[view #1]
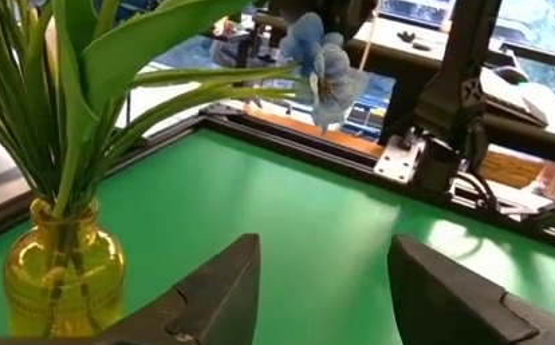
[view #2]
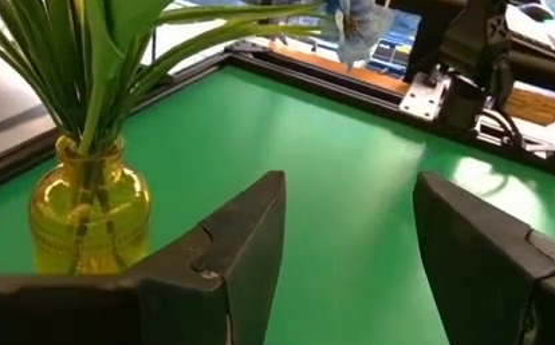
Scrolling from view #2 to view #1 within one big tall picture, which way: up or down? up
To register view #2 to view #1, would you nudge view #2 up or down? down
